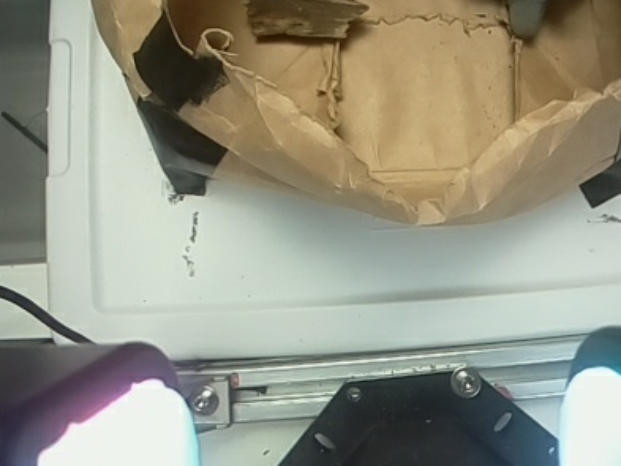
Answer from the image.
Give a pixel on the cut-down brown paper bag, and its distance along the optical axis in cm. 413,179, 28.9 centimetres
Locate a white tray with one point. 397,266
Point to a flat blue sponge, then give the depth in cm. Not in this picture
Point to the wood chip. 304,15
